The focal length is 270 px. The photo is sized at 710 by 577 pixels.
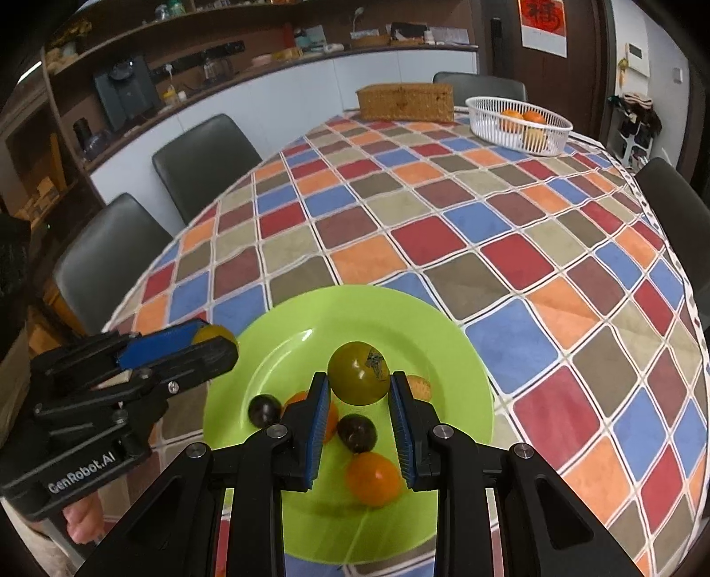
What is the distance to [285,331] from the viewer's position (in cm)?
23.2

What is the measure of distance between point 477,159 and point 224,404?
521 mm

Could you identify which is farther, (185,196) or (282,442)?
(185,196)

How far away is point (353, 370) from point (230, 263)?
0.292m

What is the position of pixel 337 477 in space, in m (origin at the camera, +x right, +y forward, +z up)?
(-0.015, 0.162, -0.119)

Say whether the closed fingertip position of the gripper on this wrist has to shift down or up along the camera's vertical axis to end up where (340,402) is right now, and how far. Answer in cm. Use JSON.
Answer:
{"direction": "down", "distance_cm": 3.6}

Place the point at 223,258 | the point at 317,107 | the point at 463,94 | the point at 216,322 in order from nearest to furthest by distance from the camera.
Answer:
1. the point at 216,322
2. the point at 223,258
3. the point at 463,94
4. the point at 317,107

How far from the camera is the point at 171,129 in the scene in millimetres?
651

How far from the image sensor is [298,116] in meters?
1.186

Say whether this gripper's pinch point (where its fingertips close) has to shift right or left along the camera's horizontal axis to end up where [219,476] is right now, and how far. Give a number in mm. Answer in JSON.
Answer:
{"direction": "left", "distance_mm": 42}

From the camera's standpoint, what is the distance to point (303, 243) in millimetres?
328

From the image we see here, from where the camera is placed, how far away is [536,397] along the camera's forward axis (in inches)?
6.82

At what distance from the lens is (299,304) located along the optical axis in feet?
0.793

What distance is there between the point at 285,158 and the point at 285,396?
53.7 centimetres

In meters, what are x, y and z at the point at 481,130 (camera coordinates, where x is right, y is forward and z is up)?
(0.273, 0.473, 0.390)

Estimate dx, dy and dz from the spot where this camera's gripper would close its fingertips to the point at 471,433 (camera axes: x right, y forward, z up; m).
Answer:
(0.073, 0.025, -0.047)

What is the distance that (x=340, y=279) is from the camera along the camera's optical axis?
278 millimetres

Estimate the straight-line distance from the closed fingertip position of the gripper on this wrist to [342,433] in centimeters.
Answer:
5.9

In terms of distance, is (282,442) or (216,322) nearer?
(282,442)

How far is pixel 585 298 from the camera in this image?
0.698ft

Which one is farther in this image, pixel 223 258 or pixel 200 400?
pixel 223 258

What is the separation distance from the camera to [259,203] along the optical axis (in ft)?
1.390

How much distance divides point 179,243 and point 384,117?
0.590 meters

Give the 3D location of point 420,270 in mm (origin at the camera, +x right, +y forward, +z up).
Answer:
(62, 269, 36)

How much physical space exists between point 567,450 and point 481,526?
175 millimetres

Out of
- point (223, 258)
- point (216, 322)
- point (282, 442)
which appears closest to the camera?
point (282, 442)

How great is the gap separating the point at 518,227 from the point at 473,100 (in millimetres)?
446
